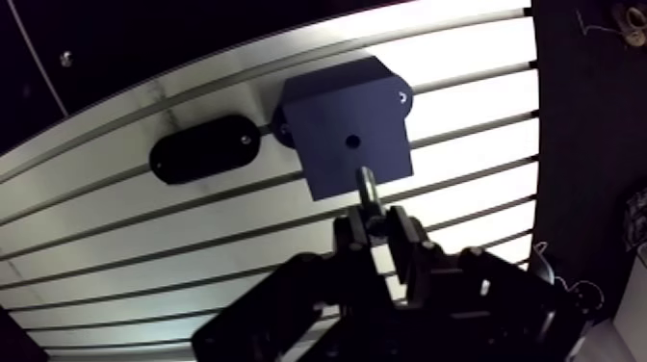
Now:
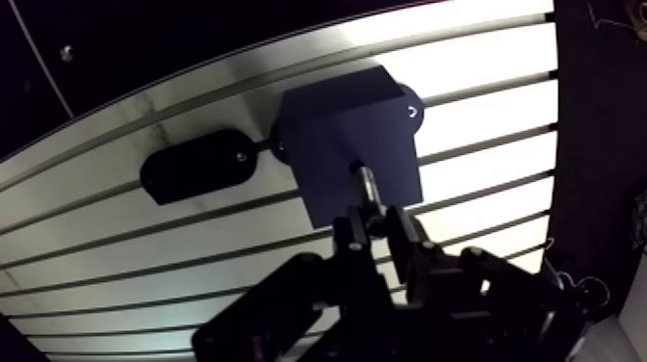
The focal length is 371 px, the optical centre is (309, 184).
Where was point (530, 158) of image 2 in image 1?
[513, 143]
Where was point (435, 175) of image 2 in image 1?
[425, 158]
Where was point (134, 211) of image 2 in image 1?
[140, 195]
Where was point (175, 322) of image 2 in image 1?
[176, 310]
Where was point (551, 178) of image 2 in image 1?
[535, 163]
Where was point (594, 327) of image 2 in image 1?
[593, 329]
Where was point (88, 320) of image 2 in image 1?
[89, 310]
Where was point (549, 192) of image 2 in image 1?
[534, 176]
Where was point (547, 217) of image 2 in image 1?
[533, 201]
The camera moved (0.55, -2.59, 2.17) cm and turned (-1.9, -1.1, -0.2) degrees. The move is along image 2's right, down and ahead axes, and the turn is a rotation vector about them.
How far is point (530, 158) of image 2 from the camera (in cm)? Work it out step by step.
In image 1: (513, 143)
Lens distortion: too large to triangulate
Depth by eye ≈ 29.3 cm
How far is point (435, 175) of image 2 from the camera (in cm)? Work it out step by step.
In image 1: (425, 158)
Lens distortion: small
Corrected for the turn = (425, 158) rotated by (1.9, 1.1, 0.2) degrees = (433, 146)
Parallax in y = 146 - 175 = -29 px
Pixels from centre = 146 - 184 = -38 px
Depth = (focal length × move down - pixels from centre × move ahead) / parallax = (371 × (-2.59) - (-38) × 2.17) / (-29) = (-960.89 - (-82.46)) / (-29) = -878.43 / (-29) = 30.3 cm
